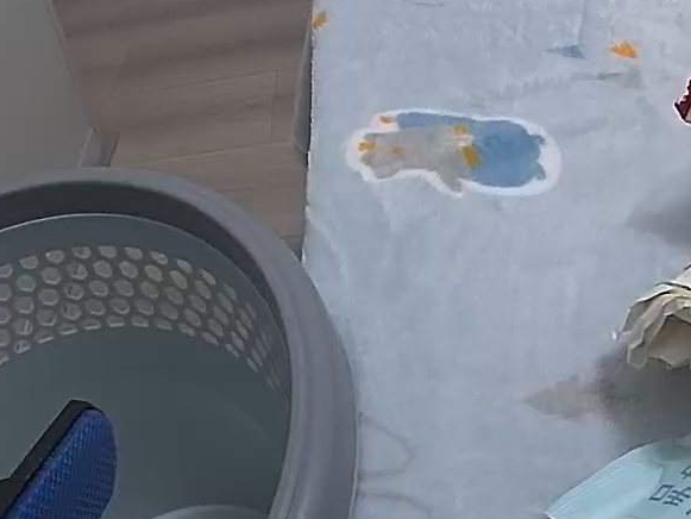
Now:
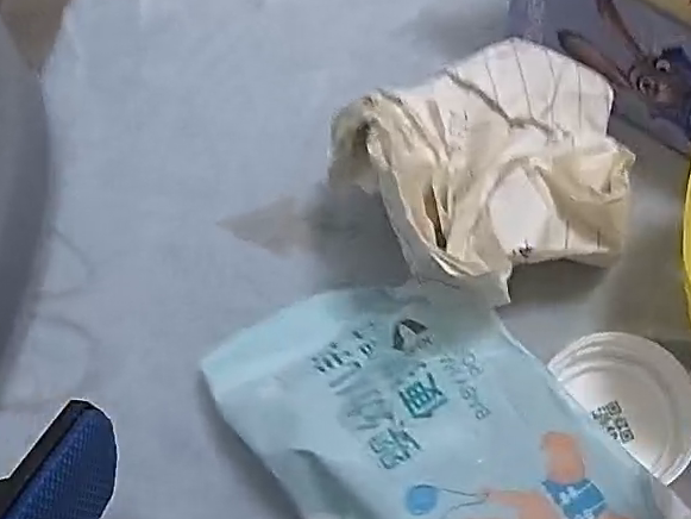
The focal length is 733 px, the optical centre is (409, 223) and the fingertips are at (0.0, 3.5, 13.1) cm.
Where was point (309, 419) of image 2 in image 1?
out of view
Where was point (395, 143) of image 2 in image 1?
out of view
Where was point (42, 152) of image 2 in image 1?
[338, 348]
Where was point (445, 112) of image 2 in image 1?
out of view
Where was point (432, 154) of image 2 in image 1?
out of view
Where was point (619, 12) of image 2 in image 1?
out of view
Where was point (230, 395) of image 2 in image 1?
out of view
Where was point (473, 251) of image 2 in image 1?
out of view
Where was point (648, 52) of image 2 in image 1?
out of view
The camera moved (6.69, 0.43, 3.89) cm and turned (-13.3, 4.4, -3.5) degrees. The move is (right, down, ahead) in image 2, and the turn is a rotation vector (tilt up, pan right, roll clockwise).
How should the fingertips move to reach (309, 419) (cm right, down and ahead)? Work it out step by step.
In image 1: out of view, so can't triangulate
Depth ~ 14.1 cm
Right of the camera ~ -2.0 cm
Down from the camera ~ 3.9 cm
Offset = (right, down, depth) - fingertips = (-2.0, 3.9, 14.1) - (0.0, 3.5, 13.1) = (-2.0, 0.4, 1.0) cm
If I closed now, would that point be between the fingertips? maybe
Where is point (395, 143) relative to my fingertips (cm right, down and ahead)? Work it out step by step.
In image 1: out of view, so can't triangulate
Depth ~ 14.6 cm
Right of the camera = (x - centre x) * depth / focal length = (395 - 409) * 14.6 / 733 = -0.3 cm
Down from the camera = (y - centre y) * depth / focal length = (143 - 223) * 14.6 / 733 = -1.6 cm
Offset = (right, down, depth) - fingertips = (-0.3, -1.6, 14.6) - (0.0, 3.5, 13.1) = (-0.3, -5.1, 1.5) cm
If I closed now, would that point be between the fingertips? no
